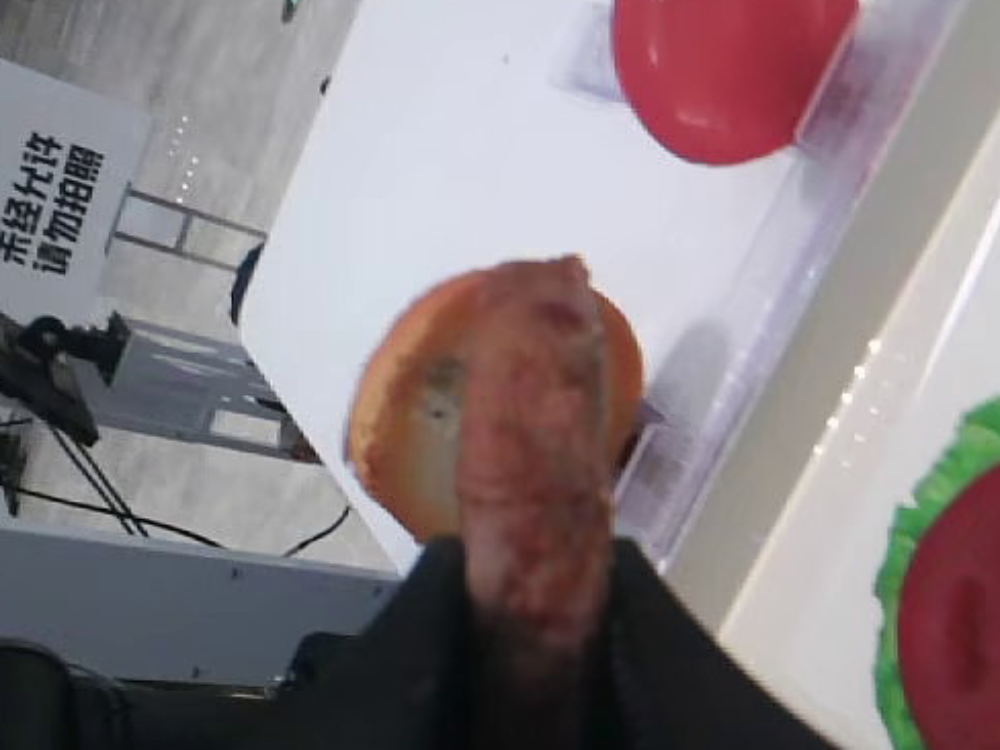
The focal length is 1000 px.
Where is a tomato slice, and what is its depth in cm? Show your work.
Pixel: (728, 23)
Edges: (615, 50), (835, 50)
Apparent span = 835 − 615 = 220 px
True span ≈ 6.4 cm
Depth = focal length × true span ÷ apparent span = 1000 × 6.4 ÷ 220 = 29.1 cm
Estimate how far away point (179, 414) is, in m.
1.205
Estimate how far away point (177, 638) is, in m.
0.901
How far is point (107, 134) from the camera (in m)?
2.440
